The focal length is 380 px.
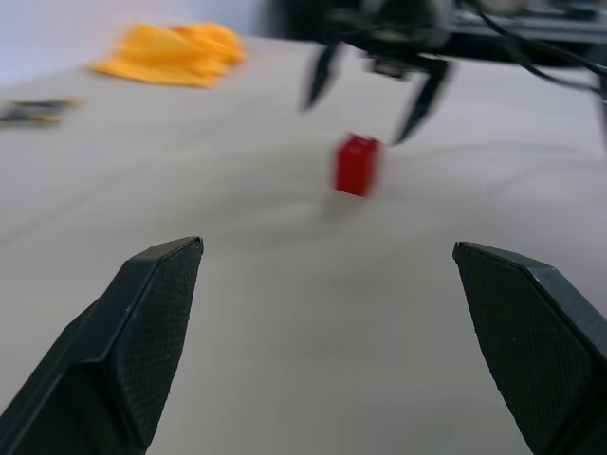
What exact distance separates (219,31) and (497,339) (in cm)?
72.7

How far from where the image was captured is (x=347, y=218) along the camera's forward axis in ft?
0.99

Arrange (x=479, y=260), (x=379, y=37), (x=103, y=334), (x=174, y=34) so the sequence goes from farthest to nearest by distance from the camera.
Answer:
(x=174, y=34), (x=379, y=37), (x=479, y=260), (x=103, y=334)

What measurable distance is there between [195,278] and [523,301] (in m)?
0.07

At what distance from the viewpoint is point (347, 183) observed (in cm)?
33.0

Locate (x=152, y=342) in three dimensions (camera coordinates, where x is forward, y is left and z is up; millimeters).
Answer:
(68, 28, -21)

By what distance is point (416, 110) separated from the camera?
0.31 metres

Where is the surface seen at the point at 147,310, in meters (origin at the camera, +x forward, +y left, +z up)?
(0.067, 0.028, -0.015)

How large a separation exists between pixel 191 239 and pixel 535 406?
8.3 centimetres

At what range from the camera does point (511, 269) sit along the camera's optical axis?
77 mm

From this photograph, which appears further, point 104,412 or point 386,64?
point 386,64

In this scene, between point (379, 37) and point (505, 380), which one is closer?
point (505, 380)

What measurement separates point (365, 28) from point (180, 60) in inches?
19.84

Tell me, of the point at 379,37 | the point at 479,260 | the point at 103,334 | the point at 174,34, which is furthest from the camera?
the point at 174,34

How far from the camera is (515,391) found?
7.3 centimetres

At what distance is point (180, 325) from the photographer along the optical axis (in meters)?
0.08

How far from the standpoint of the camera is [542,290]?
0.07 metres

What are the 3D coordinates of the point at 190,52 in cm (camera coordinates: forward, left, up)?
(66.1, 20.2, 31.5)

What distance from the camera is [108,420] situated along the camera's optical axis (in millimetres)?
60

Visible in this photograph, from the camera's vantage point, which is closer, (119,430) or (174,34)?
(119,430)

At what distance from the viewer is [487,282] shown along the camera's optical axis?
86mm

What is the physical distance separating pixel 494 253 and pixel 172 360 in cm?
7.5

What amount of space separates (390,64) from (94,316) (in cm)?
29.1
